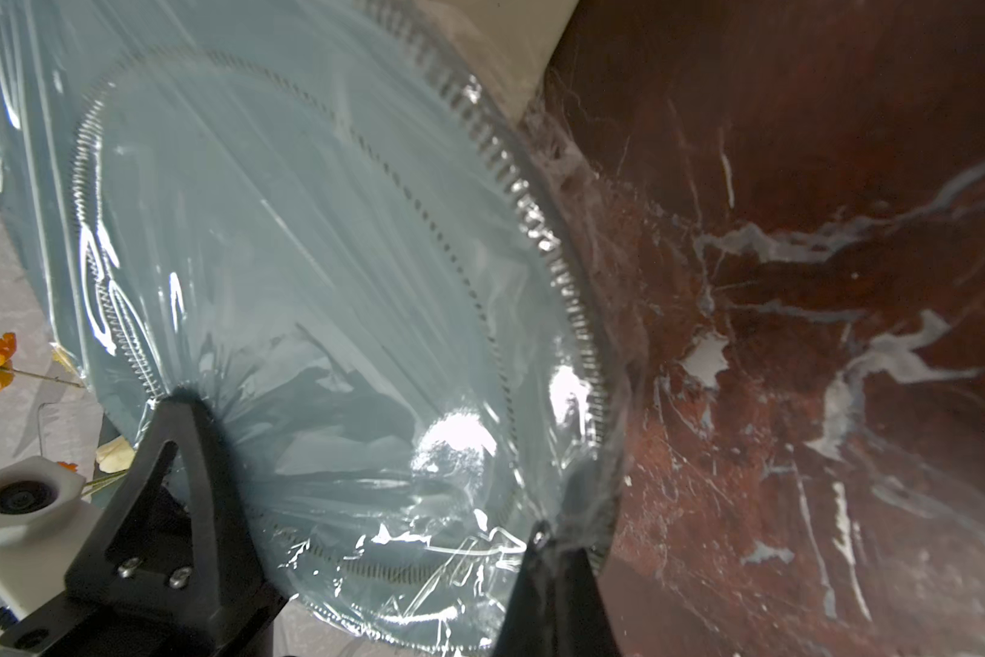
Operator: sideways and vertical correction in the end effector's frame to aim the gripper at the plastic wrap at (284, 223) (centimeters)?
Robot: left: 6.5 and up: 6.0
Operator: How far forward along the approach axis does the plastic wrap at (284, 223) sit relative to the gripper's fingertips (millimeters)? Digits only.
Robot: 33
